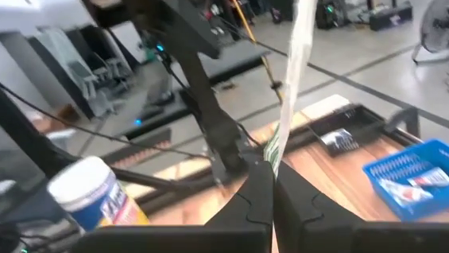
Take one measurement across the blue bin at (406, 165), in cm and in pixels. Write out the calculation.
Real size ~ 12.1 cm
Edges: (417, 145), (443, 209)
Size in the image = sqrt((443 - 417)**2 + (209 - 145)**2) = 69 px
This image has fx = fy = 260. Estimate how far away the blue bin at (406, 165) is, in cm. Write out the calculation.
Depth = focal length * real size / size in the image = 260 * 12.1 / 69 = 45.6 cm
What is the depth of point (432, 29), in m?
2.450
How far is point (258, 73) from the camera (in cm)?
401.0
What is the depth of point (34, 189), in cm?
179.2
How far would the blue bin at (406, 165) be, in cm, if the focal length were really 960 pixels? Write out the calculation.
Depth = focal length * real size / size in the image = 960 * 12.1 / 69 = 168.3 cm
